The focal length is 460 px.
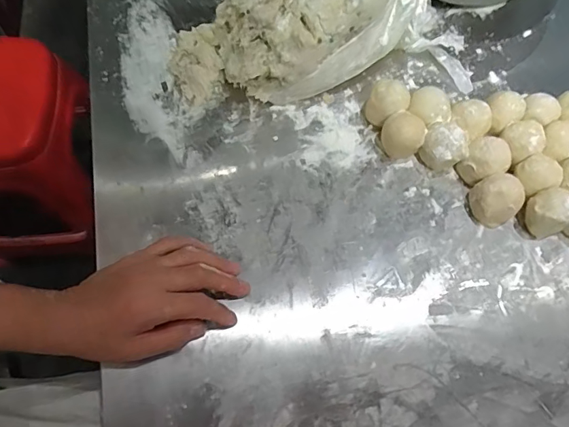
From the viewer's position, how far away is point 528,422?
0.399 m

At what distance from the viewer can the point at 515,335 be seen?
0.424m

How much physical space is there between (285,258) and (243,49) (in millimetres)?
218

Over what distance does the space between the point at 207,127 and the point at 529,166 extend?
0.329 m

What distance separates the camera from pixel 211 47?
51.1 cm

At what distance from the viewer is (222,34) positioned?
510mm

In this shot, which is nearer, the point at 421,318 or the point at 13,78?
the point at 421,318

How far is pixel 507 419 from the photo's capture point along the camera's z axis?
0.400m

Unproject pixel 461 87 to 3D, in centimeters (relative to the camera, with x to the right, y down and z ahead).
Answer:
(20.2, -14.4, 52.3)

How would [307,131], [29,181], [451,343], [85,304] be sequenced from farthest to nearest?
1. [29,181]
2. [307,131]
3. [451,343]
4. [85,304]

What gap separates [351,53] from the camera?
19.04 inches

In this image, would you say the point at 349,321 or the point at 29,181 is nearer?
the point at 349,321

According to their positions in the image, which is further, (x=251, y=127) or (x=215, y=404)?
(x=251, y=127)

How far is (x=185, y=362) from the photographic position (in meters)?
0.406

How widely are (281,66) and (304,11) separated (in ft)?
0.192

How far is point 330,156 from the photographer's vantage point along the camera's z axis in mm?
486

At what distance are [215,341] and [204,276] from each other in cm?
6.6

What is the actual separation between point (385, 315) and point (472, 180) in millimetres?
168

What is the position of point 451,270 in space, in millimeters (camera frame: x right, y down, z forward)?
(161, 55, 444)

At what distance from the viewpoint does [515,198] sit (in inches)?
17.30

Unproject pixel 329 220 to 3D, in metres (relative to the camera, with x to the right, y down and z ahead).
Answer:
(0.045, 0.007, 0.462)

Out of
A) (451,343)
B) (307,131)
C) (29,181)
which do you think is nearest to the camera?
(451,343)

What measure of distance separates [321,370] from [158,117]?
0.312 metres
